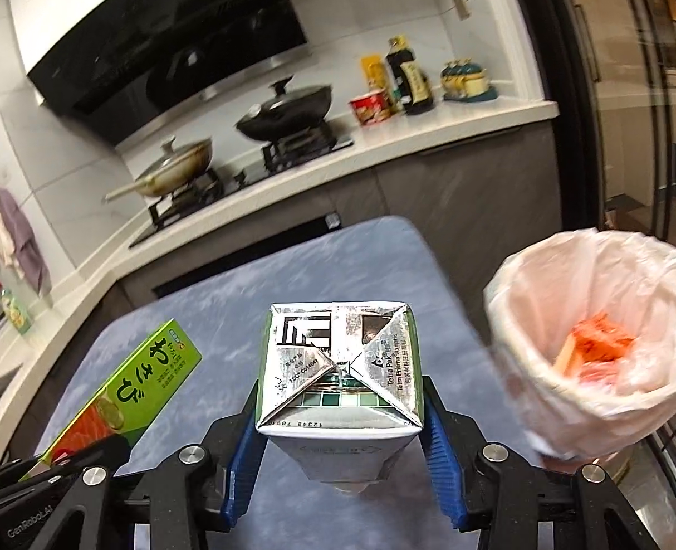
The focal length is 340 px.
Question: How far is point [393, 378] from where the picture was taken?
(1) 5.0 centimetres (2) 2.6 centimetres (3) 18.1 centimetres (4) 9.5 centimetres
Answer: 4

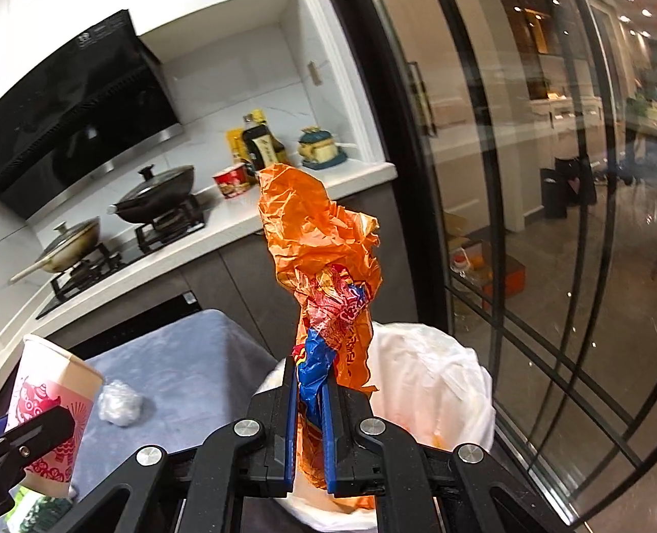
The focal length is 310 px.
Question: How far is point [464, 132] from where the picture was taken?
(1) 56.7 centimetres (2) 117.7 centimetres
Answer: 1

